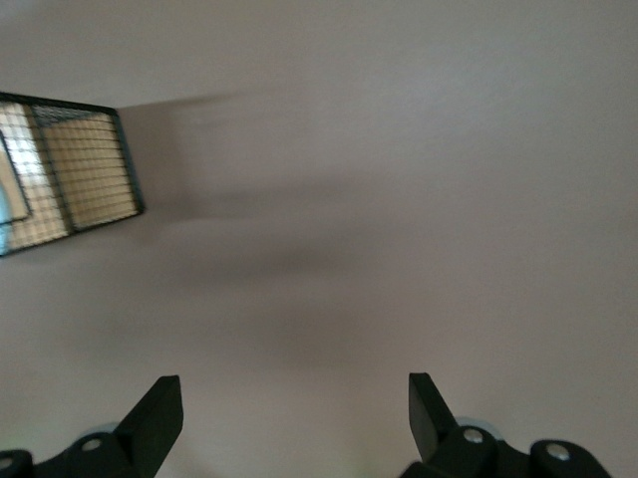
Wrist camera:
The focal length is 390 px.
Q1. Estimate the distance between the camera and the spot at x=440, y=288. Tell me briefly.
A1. 21.9 inches from the camera.

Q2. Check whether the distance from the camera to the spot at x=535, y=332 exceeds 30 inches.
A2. Nope

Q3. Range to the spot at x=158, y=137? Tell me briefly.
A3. That's 22.1 inches.

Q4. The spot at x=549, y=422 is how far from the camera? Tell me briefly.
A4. That's 23.0 inches.

